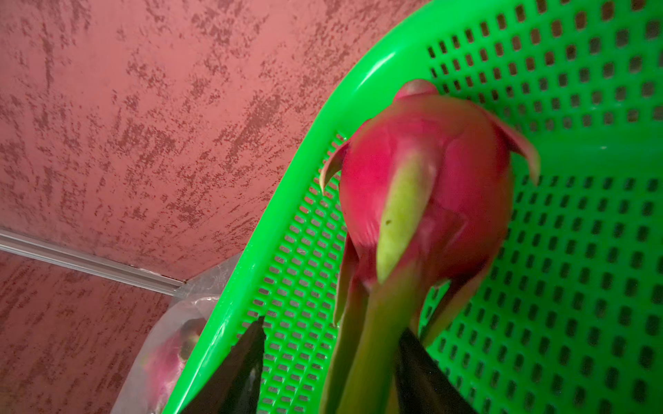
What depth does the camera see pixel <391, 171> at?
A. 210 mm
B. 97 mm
B.
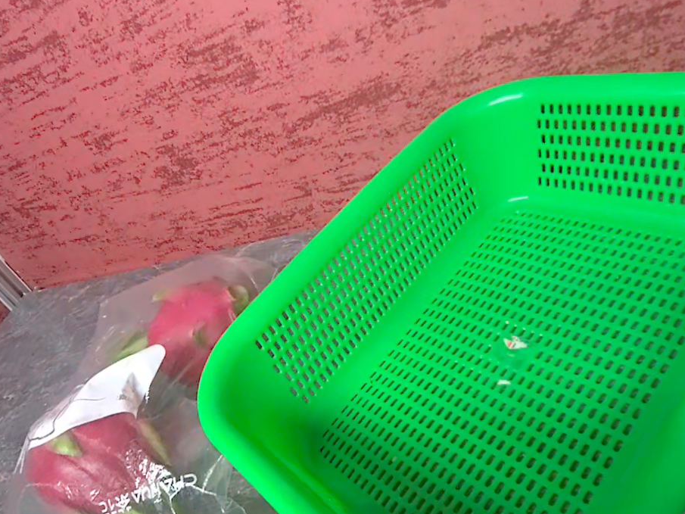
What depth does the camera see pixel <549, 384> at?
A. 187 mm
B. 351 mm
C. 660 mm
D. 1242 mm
B.
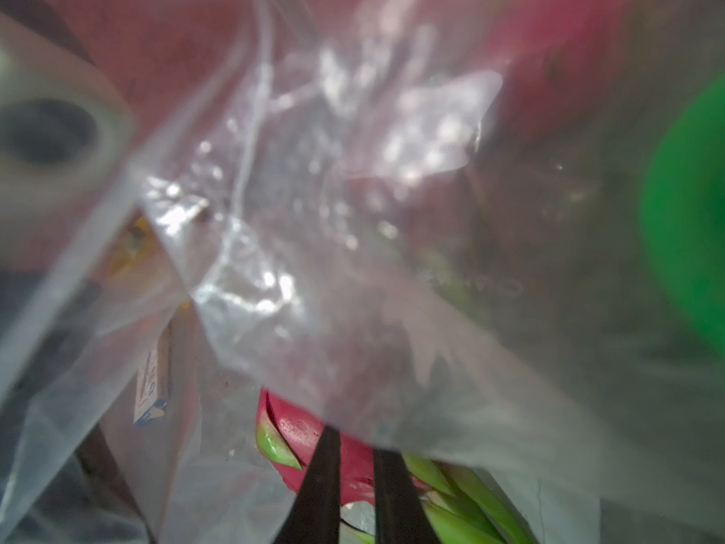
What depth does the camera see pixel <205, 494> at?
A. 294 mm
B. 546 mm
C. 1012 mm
A.
